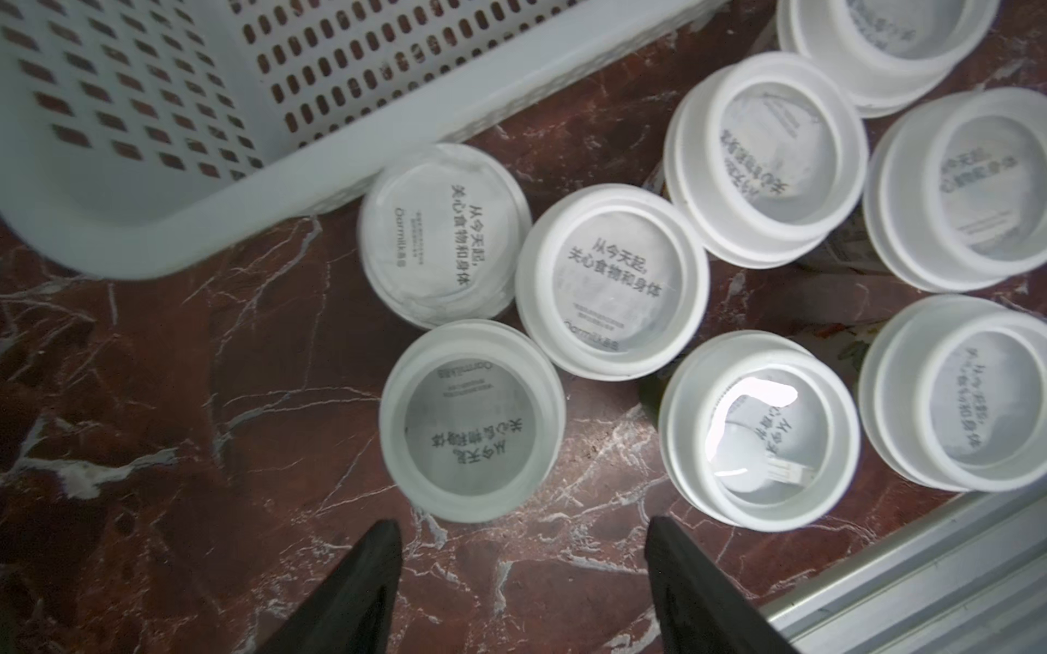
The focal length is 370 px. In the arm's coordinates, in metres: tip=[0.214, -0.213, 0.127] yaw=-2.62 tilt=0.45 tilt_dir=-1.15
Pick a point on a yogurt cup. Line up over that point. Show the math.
Yogurt cup: pixel (474, 405)
Going straight down, the gripper lands at: (517, 467)
Offset right in the picture: about -0.016 m
Offset up in the picture: about 0.021 m
Picture right, in the arm's axes = (cos(yaw), sin(yaw)) = (cos(-2.62), sin(-2.62)) = (-0.867, -0.498)
Picture up, in the arm's axes = (-sin(yaw), cos(yaw)) = (0.498, -0.867)
Move = offset right * picture right + offset up * picture up = -0.016 * (-0.867, -0.498) + 0.021 * (0.498, -0.867) = (0.024, -0.010) m
Goal = tip + move = (0.214, -0.213) + (0.024, -0.010) = (0.238, -0.223) m
Length of the move = sqrt(0.024^2 + (-0.010)^2) = 0.026 m
Lined up already (within 0.02 m)? 0.026 >= 0.02, so no
